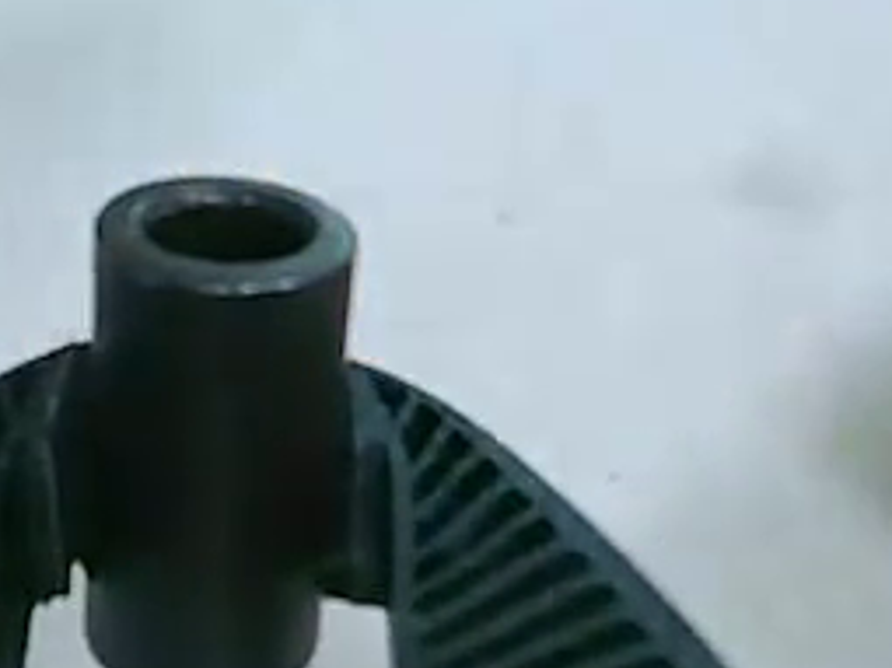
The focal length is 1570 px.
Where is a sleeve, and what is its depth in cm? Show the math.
Pixel: (218, 414)
Edges: (89, 442), (355, 442)
Size in the image = 355 - 89 = 266 px
True size: about 1.9 cm
Depth = focal length * true size / size in the image = 1570 * 1.9 / 266 = 11.2 cm
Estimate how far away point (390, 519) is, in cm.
10.9
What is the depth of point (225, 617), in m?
0.115
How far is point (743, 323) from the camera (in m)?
0.223
